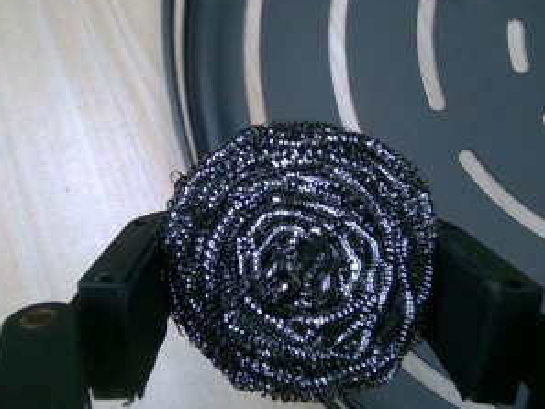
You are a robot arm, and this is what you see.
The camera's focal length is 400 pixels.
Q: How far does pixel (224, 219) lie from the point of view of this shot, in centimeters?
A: Approximately 7.1 cm.
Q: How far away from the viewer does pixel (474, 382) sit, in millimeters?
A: 70 mm.
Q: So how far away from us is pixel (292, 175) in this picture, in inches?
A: It's about 2.8 in away.
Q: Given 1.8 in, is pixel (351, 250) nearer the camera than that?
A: Nope.
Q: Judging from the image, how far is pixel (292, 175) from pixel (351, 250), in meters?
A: I'd say 0.016 m.
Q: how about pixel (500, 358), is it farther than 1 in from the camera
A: Yep.
